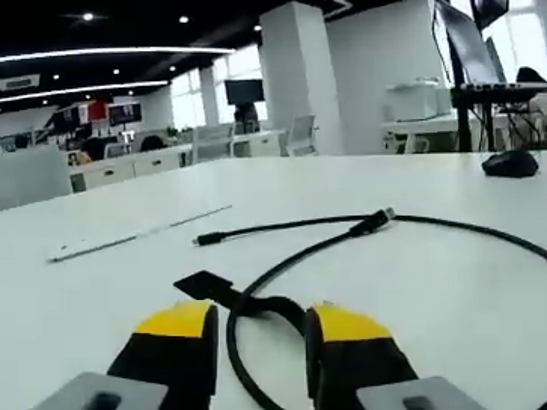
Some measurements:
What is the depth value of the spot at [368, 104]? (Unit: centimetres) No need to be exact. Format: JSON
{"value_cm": 481}
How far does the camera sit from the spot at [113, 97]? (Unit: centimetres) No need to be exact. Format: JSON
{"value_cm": 567}
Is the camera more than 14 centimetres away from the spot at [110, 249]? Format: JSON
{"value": true}
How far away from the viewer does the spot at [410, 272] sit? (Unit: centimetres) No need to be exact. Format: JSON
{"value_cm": 23}
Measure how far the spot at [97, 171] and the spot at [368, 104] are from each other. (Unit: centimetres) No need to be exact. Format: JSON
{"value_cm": 418}
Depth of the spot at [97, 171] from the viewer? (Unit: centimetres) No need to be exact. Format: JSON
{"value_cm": 206}
